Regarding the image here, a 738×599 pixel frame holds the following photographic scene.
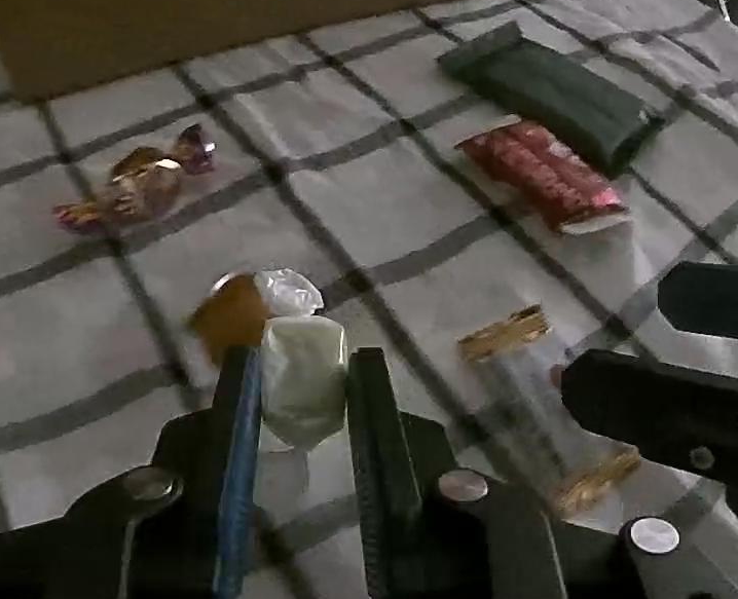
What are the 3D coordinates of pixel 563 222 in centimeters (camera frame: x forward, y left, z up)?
(18.6, -6.0, 2.2)

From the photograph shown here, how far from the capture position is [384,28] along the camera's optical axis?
26.6 centimetres

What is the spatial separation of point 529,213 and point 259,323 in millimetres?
99

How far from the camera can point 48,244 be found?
0.182 m

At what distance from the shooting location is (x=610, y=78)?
0.834ft

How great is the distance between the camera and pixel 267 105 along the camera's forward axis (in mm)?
227

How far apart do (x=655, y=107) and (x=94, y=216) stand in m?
0.224

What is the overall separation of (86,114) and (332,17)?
4.57 inches

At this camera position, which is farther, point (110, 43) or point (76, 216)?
point (110, 43)

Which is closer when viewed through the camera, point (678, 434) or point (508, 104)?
point (678, 434)

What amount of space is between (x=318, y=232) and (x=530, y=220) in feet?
0.227

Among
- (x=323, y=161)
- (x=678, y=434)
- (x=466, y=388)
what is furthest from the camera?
(x=323, y=161)

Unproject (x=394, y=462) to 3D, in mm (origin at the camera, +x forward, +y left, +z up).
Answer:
(88, -4, -23)

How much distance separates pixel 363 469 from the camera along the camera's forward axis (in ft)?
0.300

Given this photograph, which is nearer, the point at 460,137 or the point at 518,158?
the point at 518,158

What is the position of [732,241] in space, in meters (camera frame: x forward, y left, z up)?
(0.201, -0.132, 0.016)

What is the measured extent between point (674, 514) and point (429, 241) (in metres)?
0.108

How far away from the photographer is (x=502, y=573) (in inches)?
2.63

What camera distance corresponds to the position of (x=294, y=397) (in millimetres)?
119

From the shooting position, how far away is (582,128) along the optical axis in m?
0.217

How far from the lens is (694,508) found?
0.465 ft

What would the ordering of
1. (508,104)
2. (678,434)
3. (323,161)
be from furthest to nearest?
1. (508,104)
2. (323,161)
3. (678,434)

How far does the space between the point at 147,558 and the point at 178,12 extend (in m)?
0.213
